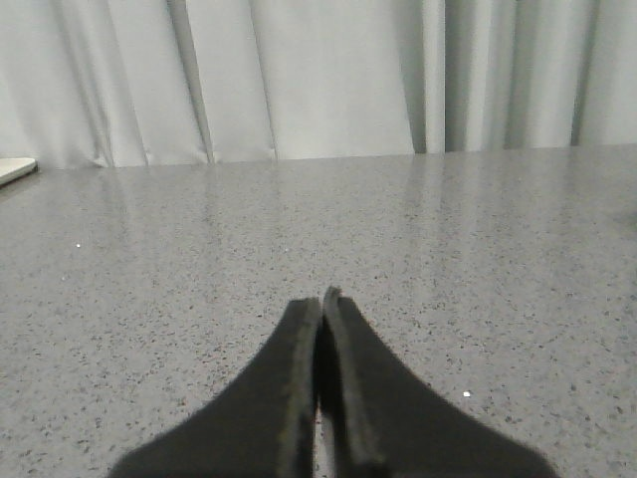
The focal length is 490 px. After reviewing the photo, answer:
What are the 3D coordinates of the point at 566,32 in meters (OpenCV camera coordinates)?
(0.318, -0.237, 0.633)

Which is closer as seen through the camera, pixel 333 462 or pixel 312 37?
pixel 333 462

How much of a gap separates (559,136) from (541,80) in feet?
0.27

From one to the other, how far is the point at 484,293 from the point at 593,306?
62 mm

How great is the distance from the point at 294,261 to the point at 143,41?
41.7cm

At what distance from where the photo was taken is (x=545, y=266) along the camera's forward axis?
1.146 ft

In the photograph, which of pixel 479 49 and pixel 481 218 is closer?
pixel 481 218

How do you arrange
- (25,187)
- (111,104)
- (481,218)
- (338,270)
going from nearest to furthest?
(338,270) < (481,218) < (25,187) < (111,104)

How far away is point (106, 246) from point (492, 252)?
32.1cm

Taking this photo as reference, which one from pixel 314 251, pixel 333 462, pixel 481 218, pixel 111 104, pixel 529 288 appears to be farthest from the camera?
pixel 111 104

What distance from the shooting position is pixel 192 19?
61.3 cm

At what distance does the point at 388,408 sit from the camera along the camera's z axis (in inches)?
2.77

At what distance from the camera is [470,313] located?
298 mm

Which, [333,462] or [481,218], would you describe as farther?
[481,218]

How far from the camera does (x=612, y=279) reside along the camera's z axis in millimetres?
328

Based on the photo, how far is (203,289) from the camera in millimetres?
343

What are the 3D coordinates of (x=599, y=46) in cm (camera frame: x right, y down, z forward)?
(38.7, -23.5, 67.9)

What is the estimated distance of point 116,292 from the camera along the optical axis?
34.7 centimetres

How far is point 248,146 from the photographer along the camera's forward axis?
2.253ft

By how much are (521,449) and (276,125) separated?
0.65 metres

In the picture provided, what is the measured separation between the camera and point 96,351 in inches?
11.09

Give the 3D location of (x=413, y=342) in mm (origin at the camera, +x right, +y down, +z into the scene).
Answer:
(52, 70, 273)
